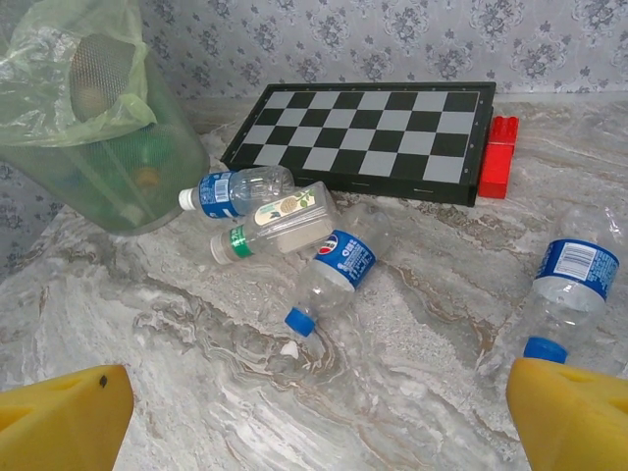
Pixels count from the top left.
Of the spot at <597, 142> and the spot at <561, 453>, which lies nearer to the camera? spot at <561, 453>
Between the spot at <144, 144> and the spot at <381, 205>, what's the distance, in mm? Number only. 313
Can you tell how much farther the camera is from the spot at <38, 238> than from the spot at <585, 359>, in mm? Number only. 321
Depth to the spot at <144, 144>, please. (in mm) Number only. 488
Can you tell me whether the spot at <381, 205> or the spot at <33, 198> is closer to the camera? spot at <381, 205>
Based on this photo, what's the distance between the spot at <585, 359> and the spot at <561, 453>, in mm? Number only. 330
